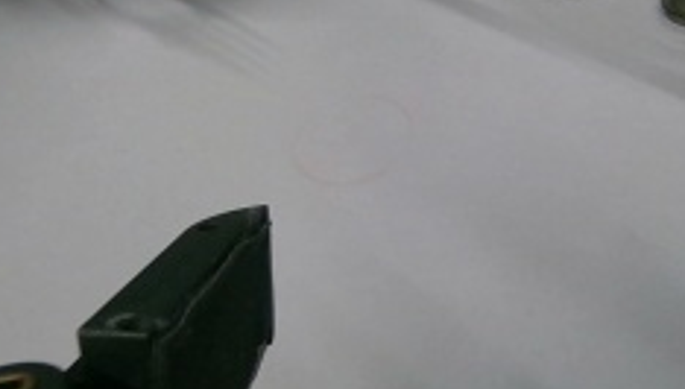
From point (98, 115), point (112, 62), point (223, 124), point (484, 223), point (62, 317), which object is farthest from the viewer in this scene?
point (112, 62)

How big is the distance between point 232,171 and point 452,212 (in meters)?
0.08

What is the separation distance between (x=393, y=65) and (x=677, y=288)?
0.12 metres

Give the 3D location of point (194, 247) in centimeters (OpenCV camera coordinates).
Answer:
(-1.8, 0.7, 8.4)

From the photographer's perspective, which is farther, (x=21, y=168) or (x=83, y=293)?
(x=21, y=168)

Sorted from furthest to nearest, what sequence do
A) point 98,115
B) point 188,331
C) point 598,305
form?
point 98,115, point 598,305, point 188,331

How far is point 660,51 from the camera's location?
0.637ft

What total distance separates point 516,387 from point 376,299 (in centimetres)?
4.3

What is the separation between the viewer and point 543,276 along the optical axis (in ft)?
0.51

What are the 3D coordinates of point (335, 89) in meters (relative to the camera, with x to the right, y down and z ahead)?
(-0.002, -0.037, 0.225)

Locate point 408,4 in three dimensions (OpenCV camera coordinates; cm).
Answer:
(2.6, -7.4, 24.6)

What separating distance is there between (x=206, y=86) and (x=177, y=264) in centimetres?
17.6

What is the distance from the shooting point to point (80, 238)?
21.2cm

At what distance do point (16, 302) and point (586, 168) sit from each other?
172 mm

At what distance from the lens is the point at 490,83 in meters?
0.21

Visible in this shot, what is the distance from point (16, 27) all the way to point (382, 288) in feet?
0.78

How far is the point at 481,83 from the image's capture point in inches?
8.16

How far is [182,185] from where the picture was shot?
21.5cm

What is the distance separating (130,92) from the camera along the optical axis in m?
0.26

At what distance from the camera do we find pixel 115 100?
10.05 inches

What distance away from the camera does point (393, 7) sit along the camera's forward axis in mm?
247

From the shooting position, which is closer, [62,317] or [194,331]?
[194,331]

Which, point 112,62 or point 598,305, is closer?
point 598,305
